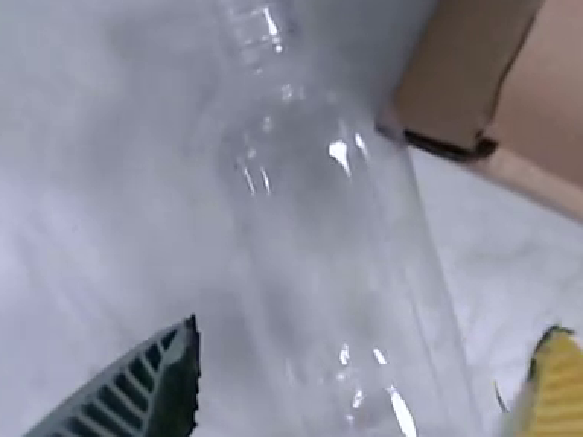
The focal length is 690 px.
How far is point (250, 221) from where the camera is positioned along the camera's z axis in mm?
156

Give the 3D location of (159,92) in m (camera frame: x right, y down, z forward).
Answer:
(-0.028, -0.027, 0.146)

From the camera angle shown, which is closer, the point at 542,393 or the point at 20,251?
the point at 542,393

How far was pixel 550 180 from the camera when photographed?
4.43 inches

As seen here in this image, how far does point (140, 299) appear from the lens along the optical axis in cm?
15.6

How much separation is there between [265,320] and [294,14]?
0.070 meters

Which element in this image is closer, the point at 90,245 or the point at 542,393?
the point at 542,393

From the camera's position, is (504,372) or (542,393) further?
(504,372)

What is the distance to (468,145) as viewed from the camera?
0.106 metres

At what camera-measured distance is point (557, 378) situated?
108 mm

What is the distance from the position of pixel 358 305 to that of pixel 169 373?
0.066 m

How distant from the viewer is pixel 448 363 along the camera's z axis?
0.568ft

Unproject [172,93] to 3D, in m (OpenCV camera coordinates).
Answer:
(-0.025, -0.027, 0.146)

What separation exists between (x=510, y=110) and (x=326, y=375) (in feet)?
0.246

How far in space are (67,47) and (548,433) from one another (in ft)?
0.371

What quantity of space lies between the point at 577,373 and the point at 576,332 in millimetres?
74

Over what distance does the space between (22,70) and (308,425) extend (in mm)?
107

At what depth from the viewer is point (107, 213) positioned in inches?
5.91

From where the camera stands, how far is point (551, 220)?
0.551 ft

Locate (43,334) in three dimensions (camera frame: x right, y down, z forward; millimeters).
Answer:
(-57, 27, 155)

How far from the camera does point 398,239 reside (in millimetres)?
163
